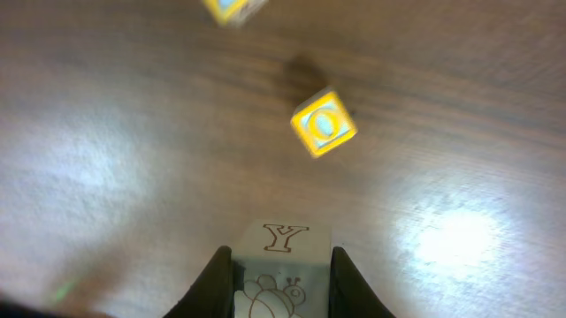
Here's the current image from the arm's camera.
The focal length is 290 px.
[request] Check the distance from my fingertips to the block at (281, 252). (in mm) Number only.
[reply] 12
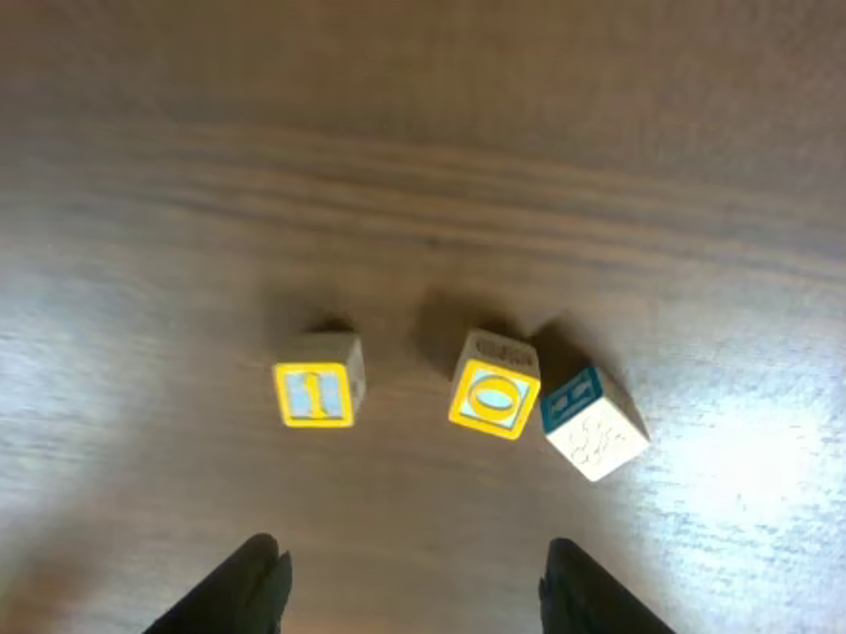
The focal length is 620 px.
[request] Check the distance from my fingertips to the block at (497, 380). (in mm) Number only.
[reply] 151
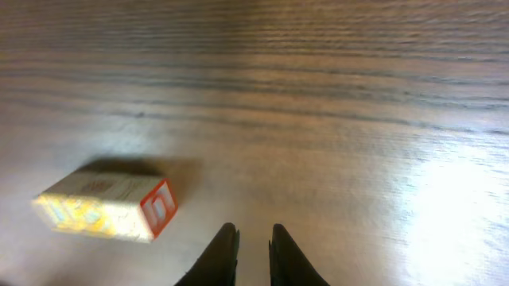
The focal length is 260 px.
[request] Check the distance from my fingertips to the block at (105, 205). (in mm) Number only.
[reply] 108
